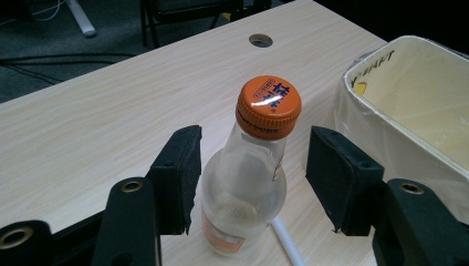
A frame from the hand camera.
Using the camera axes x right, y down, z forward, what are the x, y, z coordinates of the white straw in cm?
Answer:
(6.0, 12.3, 26.2)
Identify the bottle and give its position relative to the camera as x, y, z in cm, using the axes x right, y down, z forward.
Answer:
(0.5, 2.3, 13.6)
